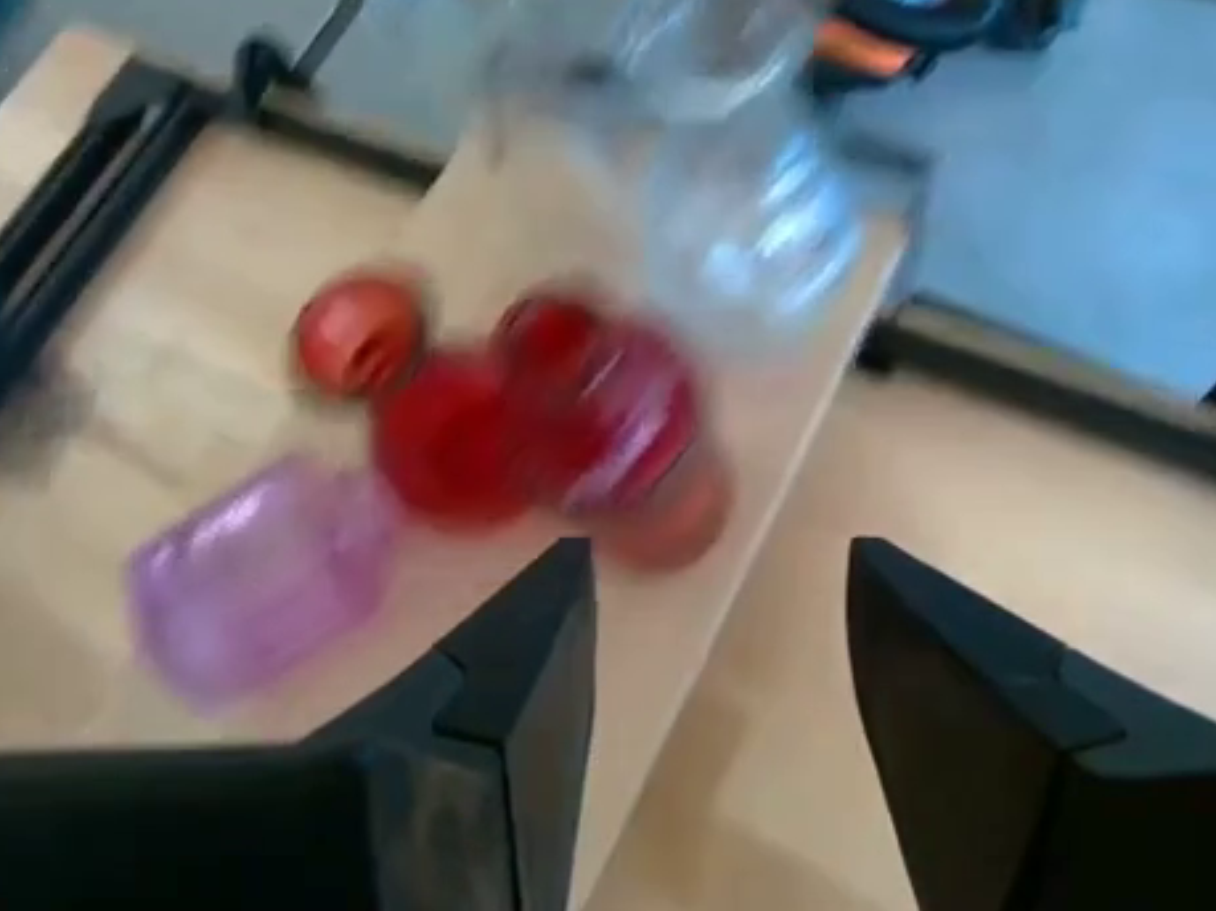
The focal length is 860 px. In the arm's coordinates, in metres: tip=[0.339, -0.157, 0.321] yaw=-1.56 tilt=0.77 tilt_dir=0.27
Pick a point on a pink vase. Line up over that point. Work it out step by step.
Pink vase: pixel (263, 581)
Spot straight below the gripper: (825, 725)
Error right in the picture ≈ -0.196 m
Error up in the picture ≈ 0.043 m
Picture right, in the arm's axes = (cos(yaw), sin(yaw)) = (cos(-1.56), sin(-1.56)) = (0.011, -1.000)
Picture up, in the arm's axes = (-sin(yaw), cos(yaw)) = (1.000, 0.011)
Move = error right · picture right + error up · picture up = -0.196 · (0.011, -1.000) + 0.043 · (1.000, 0.011) = (0.041, 0.196) m
Goal = tip + move = (0.339, -0.157) + (0.041, 0.196) = (0.380, 0.039) m
Distance to move = √(0.041² + 0.196²) = 0.200 m
Lined up before the move (within 0.02 m)? 0.200 ≥ 0.02, so no
